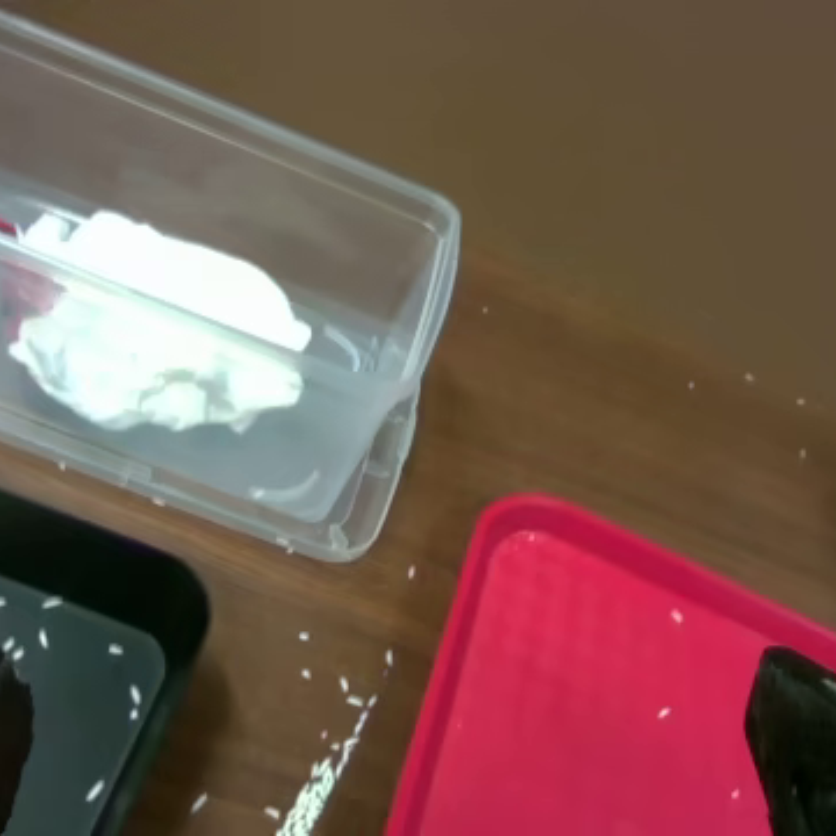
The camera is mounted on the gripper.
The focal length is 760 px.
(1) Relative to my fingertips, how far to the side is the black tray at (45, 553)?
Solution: 13 cm left, more or less.
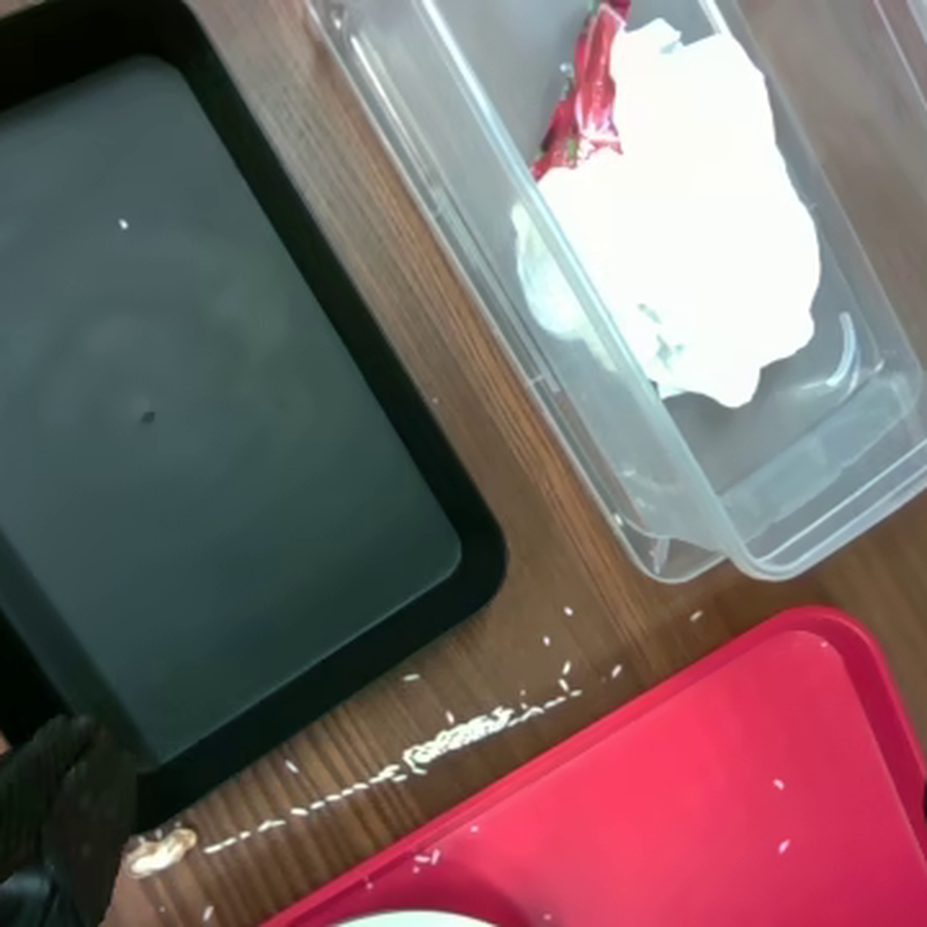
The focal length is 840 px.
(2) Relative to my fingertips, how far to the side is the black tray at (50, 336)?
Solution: 19 cm left, more or less.
